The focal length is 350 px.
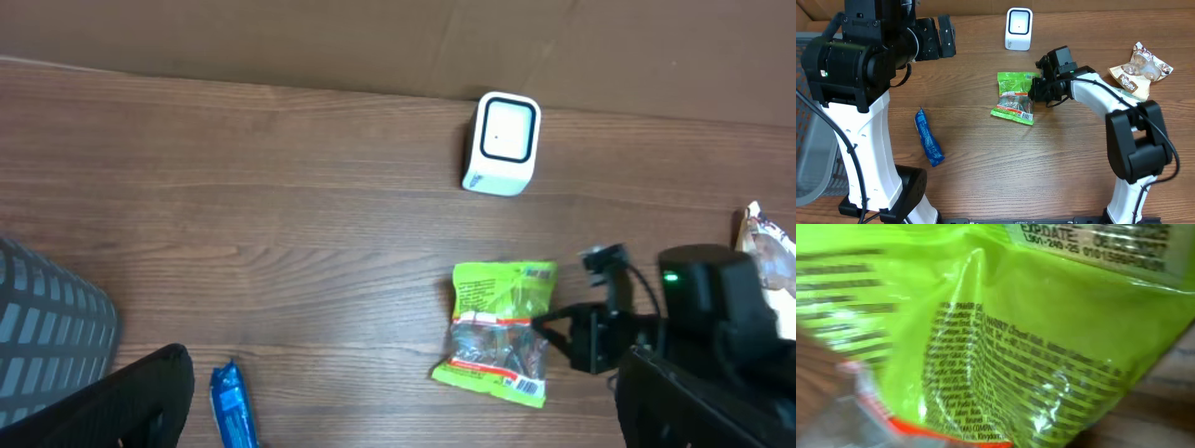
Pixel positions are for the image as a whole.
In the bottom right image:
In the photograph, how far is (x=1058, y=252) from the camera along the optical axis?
0.388 ft

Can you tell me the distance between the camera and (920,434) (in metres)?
0.168

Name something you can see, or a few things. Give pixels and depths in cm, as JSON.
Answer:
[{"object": "packet", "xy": [1009, 331], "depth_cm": 12.1}]

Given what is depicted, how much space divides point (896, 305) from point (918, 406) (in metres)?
0.046

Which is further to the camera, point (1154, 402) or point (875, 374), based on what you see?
point (875, 374)

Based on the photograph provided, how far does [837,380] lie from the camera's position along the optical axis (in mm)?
200

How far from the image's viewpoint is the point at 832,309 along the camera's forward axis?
0.186 m

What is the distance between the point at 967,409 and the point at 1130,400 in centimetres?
6.4

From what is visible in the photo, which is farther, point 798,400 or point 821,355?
point 798,400

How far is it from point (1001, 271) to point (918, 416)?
2.80 inches

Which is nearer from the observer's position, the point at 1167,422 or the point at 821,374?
the point at 1167,422

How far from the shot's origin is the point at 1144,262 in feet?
0.337

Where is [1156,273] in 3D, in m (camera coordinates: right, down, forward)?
(0.049, -0.019, 0.102)

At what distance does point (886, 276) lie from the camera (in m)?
0.164

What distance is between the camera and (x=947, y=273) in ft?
0.480

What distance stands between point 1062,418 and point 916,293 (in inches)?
3.36

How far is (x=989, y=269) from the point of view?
13.3cm

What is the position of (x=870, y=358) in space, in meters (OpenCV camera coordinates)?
(-0.060, 0.011, 0.177)
